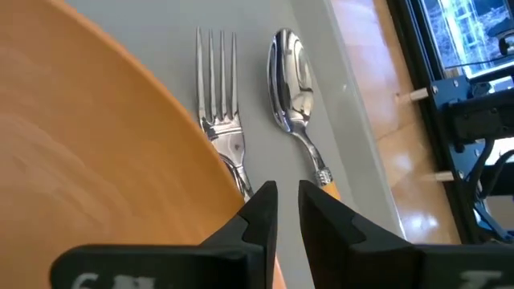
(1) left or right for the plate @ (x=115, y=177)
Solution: left
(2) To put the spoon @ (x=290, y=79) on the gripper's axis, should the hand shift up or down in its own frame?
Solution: up
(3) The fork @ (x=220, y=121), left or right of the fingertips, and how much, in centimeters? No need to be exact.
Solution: left 3 cm
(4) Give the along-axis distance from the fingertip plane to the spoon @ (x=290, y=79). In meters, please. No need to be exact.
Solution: about 0.06 m
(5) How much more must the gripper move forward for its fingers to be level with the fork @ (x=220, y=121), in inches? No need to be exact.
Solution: about 1 in
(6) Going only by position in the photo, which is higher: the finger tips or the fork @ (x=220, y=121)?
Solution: the fork @ (x=220, y=121)
